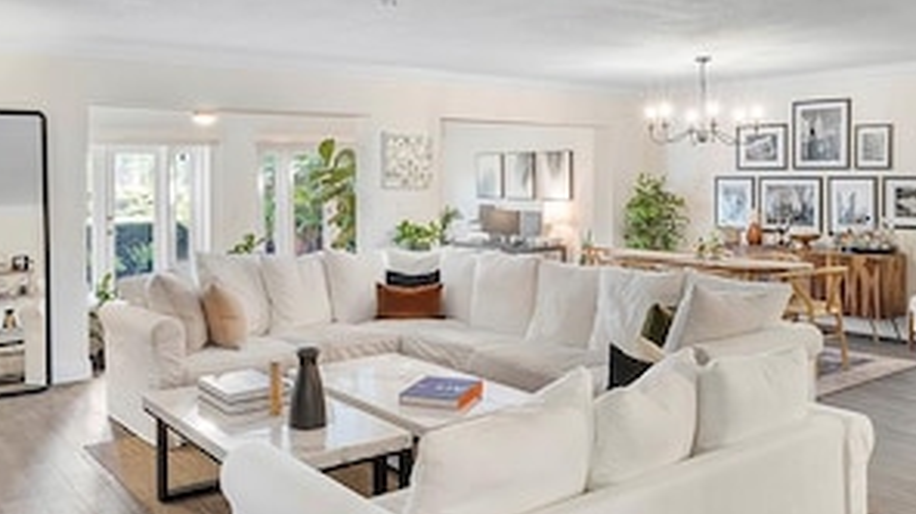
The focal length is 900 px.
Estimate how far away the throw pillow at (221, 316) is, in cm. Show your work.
Endpoints: (217, 283), (232, 348)
Actual size ≈ 38.5 cm
Size in the image = √((232 - 217)² + (348 - 283)²) = 67 px
Depth = focal length × actual size / size in the image = 900 × 38.5 / 67 = 517.2 cm
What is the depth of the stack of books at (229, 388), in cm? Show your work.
Endpoints: (199, 395), (270, 386)
Actual size ≈ 31.1 cm
Size in the image = √((270 - 199)² + (395 - 386)²) = 72 px
Depth = focal length × actual size / size in the image = 900 × 31.1 / 72 = 388.8 cm
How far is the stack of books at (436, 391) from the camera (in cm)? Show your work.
Endpoints: (400, 391), (482, 394)
Actual size ≈ 35.7 cm
Size in the image = √((482 - 400)² + (394 - 391)²) = 82 px
Depth = focal length × actual size / size in the image = 900 × 35.7 / 82 = 391.8 cm
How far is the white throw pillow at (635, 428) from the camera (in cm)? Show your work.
Endpoints: (689, 350), (588, 489)
Actual size ≈ 43.5 cm
Size in the image = √((689 - 588)² + (489 - 350)²) = 172 px
Depth = focal length × actual size / size in the image = 900 × 43.5 / 172 = 227.6 cm
